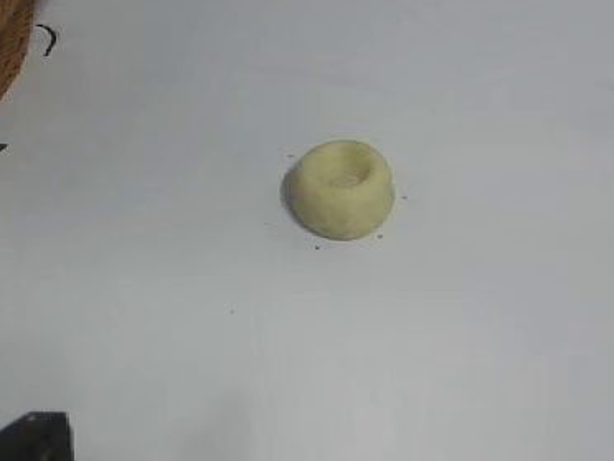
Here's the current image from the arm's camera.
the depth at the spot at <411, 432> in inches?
16.2 in
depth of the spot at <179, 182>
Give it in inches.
20.6 in
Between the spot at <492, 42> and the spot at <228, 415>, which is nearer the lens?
The spot at <228, 415>
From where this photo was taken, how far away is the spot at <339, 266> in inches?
19.0 in
